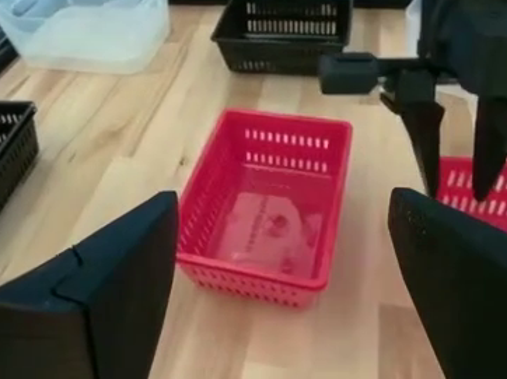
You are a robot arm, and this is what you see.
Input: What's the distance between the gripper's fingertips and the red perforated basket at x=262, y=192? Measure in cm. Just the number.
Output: 30.1
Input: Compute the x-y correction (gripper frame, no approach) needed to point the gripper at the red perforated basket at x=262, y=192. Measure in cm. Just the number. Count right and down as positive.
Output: (0.8, 13.5)
